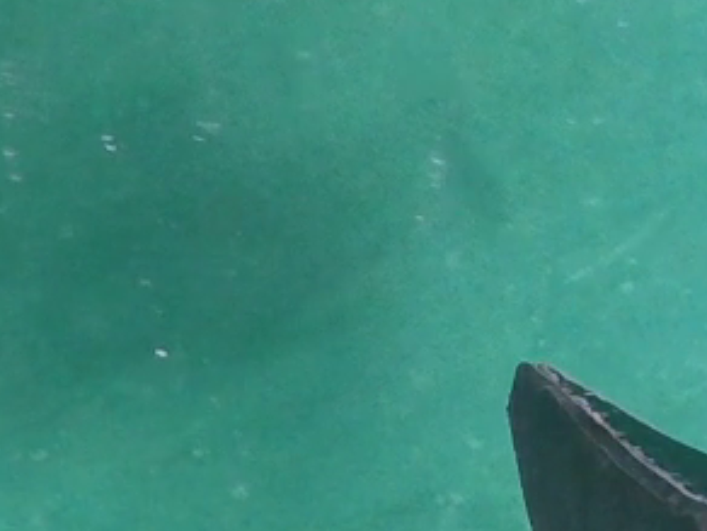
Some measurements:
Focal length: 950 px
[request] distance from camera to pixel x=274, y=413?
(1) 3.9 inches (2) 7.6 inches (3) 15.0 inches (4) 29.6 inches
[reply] (2) 7.6 inches
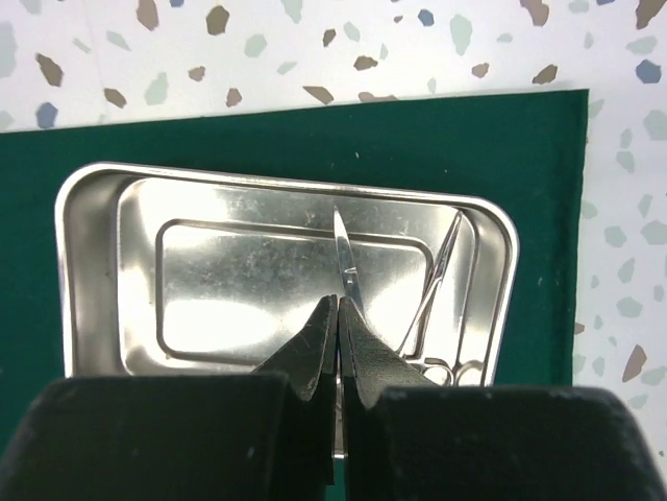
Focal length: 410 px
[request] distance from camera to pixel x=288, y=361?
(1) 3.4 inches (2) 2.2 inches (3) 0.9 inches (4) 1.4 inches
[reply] (1) 3.4 inches
